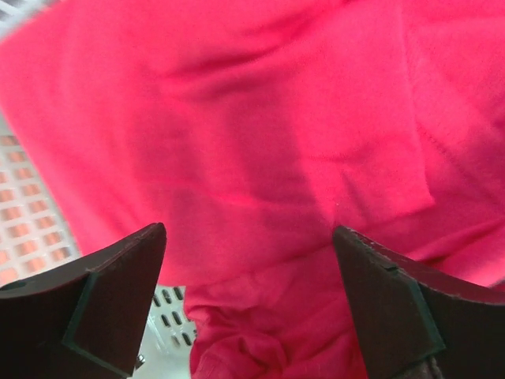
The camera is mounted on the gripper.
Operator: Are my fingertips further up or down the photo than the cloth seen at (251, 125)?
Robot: down
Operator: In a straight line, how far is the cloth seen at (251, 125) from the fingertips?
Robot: 5.0 cm
